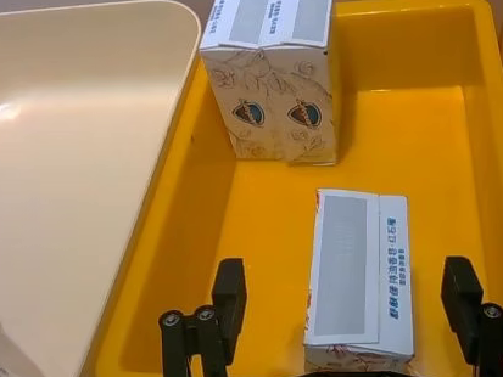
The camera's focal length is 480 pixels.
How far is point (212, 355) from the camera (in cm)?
13.6
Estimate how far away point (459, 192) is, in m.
0.293
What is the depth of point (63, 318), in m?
0.291
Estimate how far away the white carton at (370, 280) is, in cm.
16.7
